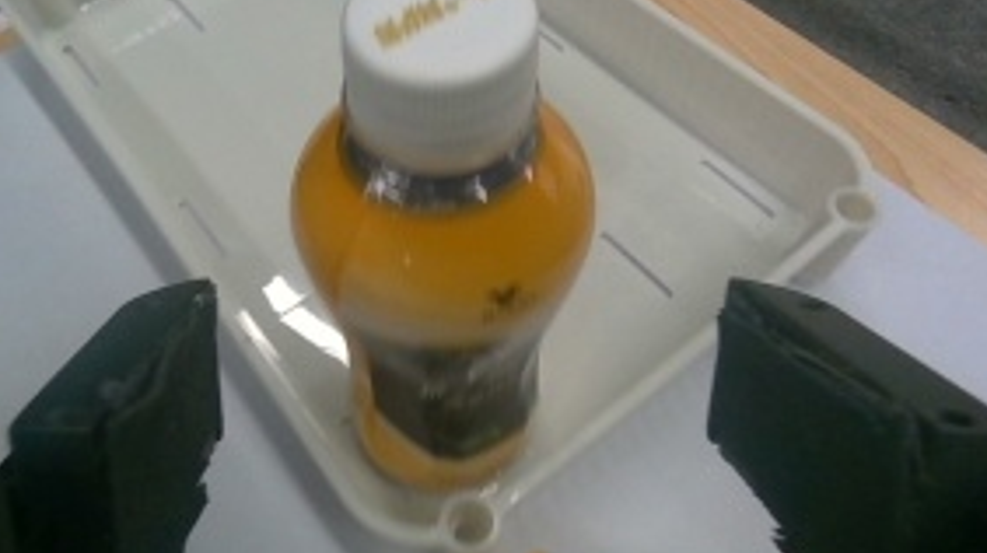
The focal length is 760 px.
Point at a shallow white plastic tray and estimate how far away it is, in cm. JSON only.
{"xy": [173, 1], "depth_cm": 36.9}
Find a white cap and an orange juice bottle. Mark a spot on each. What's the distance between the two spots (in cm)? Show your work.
White cap: at (442, 12), depth ~ 11.7 cm
Orange juice bottle: at (442, 197), depth ~ 13.1 cm
Difference in the image plane ~ 2.7 cm
Depth difference = 13.1 - 11.7 = 1.4 cm
Total distance = sqrt(difference in the image plane**2 + depth difference**2) = sqrt(2.7**2 + 1.4**2) = 3.0 cm
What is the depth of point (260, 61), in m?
0.347
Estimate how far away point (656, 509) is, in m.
0.239
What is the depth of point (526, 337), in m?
0.158
